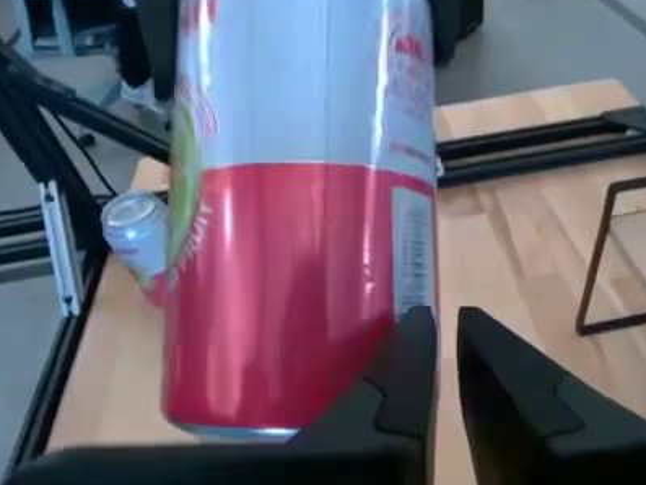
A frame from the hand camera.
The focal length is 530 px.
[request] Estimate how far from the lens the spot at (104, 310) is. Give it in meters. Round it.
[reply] 0.63 m
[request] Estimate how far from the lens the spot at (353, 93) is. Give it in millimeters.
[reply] 108 mm
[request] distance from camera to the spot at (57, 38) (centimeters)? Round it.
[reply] 220 cm
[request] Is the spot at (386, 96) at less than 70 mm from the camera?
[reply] no
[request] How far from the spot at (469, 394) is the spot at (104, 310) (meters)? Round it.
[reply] 0.60 m
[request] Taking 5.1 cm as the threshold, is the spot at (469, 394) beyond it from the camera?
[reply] yes
